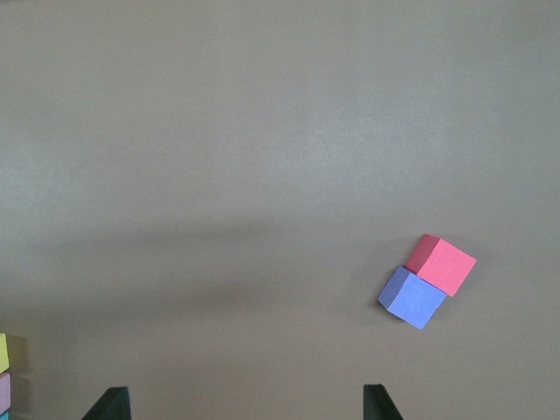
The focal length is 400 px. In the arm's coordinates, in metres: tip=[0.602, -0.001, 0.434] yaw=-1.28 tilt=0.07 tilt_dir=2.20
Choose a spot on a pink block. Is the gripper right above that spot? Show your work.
Pink block: at (436, 261)
Where the gripper would land: (281, 247)
Error right in the image ≈ 0.211 m
Error up in the image ≈ -0.014 m
Image right, in the arm's axes = (cos(yaw), sin(yaw)) = (cos(-1.28), sin(-1.28)) = (0.287, -0.958)
Image up, in the arm's axes = (-sin(yaw), cos(yaw)) = (0.958, 0.287)
Move = error right * image right + error up * image up = 0.211 * (0.287, -0.958) + (-0.014) * (0.958, 0.287) = (0.047, -0.206) m
Target = tip + move = (0.602, -0.001) + (0.047, -0.206) = (0.649, -0.207) m
Distance to move = sqrt(0.047^2 + (-0.206)^2) = 0.211 m
Lined up (within 0.02 m)? 0.211 >= 0.02, so no
